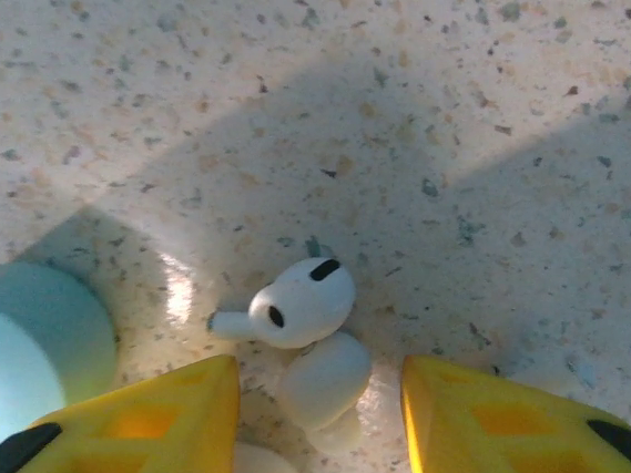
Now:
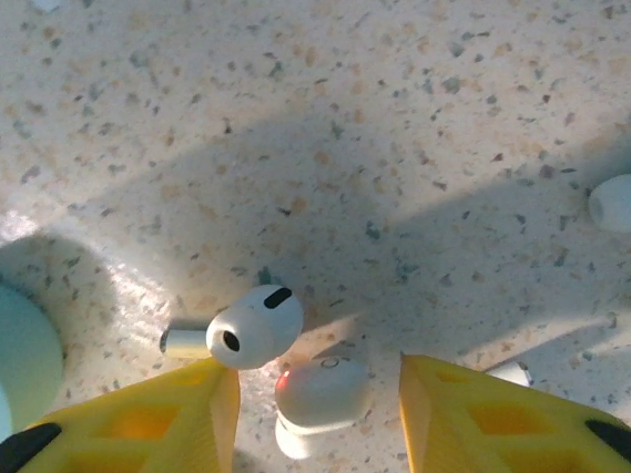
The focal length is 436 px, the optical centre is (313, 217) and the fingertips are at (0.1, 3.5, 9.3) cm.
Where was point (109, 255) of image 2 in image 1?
[152, 233]
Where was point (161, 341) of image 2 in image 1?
[209, 322]
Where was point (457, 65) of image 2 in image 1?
out of view
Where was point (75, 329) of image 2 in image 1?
[126, 311]
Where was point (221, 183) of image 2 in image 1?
[260, 147]
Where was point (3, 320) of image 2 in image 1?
[56, 305]
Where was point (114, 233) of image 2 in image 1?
[156, 209]
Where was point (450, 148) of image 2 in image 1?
[513, 86]
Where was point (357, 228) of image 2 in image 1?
[411, 186]
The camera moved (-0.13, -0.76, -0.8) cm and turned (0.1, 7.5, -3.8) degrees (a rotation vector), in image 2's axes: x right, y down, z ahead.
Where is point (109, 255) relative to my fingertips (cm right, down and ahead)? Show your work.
Same point in image 1: (152, 233)
Lens distortion: small
With the camera's turn undone = (152, 233) rotated by (-0.1, -7.5, 3.8) degrees = (83, 221)
Shift in y = 221 − 255 = -34 px
Pixels from centre = 221 − 217 = 4 px
Depth = (focal length × move down − pixels from centre × move ahead) / shift = (436 × (-0.76) − 4 × (-0.8)) / (-34) = (-331.36 − (-3.2)) / (-34) = -328.16 / (-34) = 9.7 cm
Right of the camera = (x − centre x) × depth / focal length = (109 − 313) × 9.7 / 436 = -4.5 cm
Down from the camera = (y − centre y) × depth / focal length = (255 − 217) × 9.7 / 436 = 0.8 cm
Offset = (right, down, depth) − fingertips = (-4.5, 0.8, 9.7) − (0.1, 3.5, 9.3) = (-4.6, -2.7, 0.4) cm
If I closed now, would that point be between the fingertips? no
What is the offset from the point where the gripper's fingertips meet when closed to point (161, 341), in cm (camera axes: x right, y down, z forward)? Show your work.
Same point in image 1: (209, 322)
Lens distortion: small
With the camera's turn undone = (209, 322) rotated by (-0.1, -7.5, 3.8) degrees = (139, 318)
Shift in y = 318 − 341 = -23 px
Pixels from centre = 318 − 217 = 101 px
Depth = (focal length × move down − pixels from centre × move ahead) / shift = (436 × (-0.76) − 101 × (-0.8)) / (-23) = (-331.36 − (-80.8)) / (-23) = -250.56 / (-23) = 10.9 cm
Right of the camera = (x − centre x) × depth / focal length = (161 − 313) × 10.9 / 436 = -3.8 cm
Down from the camera = (y − centre y) × depth / focal length = (341 − 217) × 10.9 / 436 = 3.1 cm
Offset = (right, down, depth) − fingertips = (-3.8, 3.1, 10.9) − (0.1, 3.5, 9.3) = (-3.9, -0.4, 1.6) cm
If I closed now, would that point be between the fingertips? no
